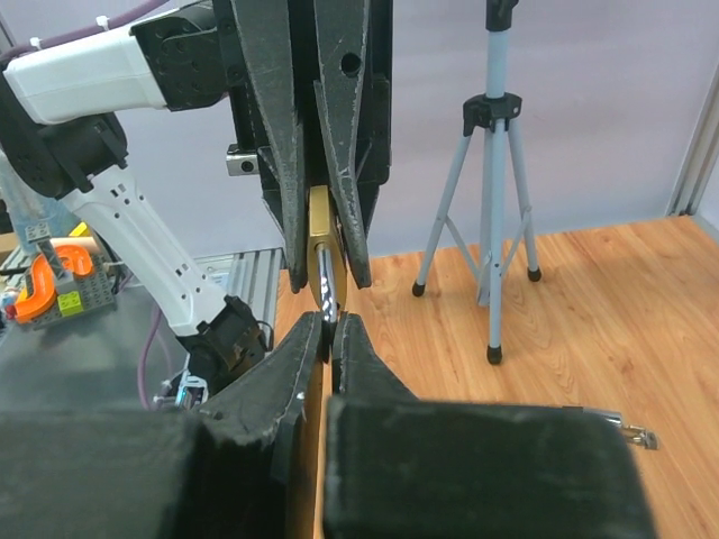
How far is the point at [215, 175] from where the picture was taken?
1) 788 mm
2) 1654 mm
1) 788 mm
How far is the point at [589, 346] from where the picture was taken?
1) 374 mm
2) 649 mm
2) 649 mm
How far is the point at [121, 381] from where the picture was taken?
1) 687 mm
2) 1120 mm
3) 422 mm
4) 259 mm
1) 687 mm
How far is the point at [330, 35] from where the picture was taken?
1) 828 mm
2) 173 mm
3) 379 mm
2) 173 mm
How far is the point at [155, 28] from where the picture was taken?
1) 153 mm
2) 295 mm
2) 295 mm
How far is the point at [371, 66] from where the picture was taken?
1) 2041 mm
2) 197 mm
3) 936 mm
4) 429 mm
2) 197 mm
